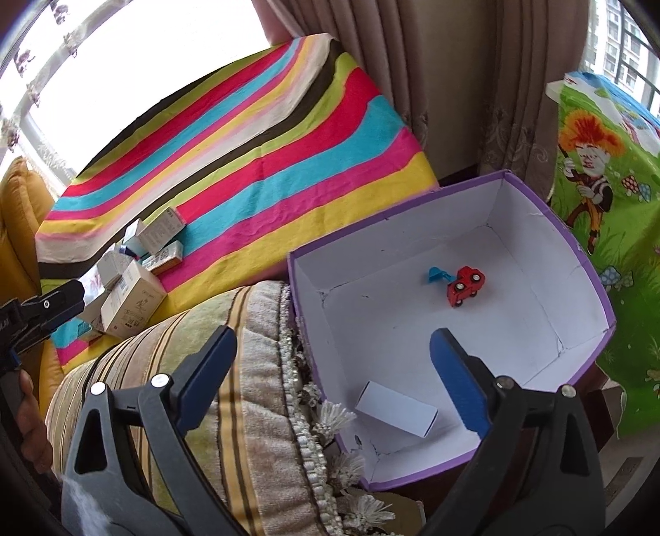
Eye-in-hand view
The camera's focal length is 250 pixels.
pixel (403, 215) observed depth (m) = 0.27
relative depth pixel (531, 311) wrt pixel (286, 391) (m) = 0.11
pixel (489, 292) z distance from camera (m) = 0.29
which farther pixel (301, 260) vs pixel (235, 300) = pixel (301, 260)
pixel (378, 427) camera range (m) = 0.24
line length pixel (235, 300) to pixel (403, 215) (m) = 0.20
